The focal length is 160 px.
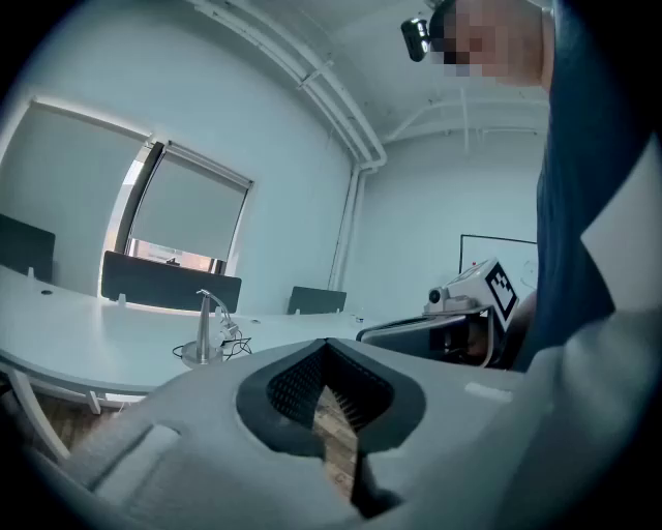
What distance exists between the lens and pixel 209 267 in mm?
1227

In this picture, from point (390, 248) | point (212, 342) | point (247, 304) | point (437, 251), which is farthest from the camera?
point (390, 248)

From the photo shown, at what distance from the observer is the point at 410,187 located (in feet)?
5.744

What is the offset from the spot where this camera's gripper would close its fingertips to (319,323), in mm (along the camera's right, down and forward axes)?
(-101, 435, 1103)

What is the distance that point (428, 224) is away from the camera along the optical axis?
5.124 feet

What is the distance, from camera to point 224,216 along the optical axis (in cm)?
104.9

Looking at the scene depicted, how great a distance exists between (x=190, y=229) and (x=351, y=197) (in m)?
1.777

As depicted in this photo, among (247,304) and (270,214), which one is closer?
(247,304)

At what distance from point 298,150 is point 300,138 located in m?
0.168

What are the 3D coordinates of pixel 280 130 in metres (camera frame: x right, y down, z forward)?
(-0.466, -1.240, 1.168)

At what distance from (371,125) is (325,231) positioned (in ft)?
5.487

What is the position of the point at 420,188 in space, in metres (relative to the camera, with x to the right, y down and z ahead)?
(1.109, -0.919, 1.670)

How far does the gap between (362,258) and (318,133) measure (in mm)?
1608

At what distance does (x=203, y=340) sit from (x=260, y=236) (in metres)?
0.847

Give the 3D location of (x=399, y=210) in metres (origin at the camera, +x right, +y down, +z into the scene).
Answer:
(0.852, -0.649, 1.782)

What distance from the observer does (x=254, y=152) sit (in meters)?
1.027

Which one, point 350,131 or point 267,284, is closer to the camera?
point 267,284

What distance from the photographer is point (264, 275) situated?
116.4 cm

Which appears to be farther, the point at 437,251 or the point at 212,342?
the point at 437,251

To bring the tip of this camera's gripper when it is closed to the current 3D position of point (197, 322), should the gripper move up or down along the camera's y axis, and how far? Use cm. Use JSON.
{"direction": "down", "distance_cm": 26.2}

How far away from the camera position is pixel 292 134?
126.0 cm

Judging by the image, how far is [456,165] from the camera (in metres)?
1.429

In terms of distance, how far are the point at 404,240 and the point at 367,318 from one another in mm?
988

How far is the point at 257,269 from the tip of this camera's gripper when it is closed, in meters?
1.146

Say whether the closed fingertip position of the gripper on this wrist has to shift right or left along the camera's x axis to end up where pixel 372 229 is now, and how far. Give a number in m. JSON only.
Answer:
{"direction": "right", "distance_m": 0.533}

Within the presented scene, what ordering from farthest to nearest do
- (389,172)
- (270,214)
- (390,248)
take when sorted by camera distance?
(389,172), (390,248), (270,214)

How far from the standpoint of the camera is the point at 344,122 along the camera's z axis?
4.544ft
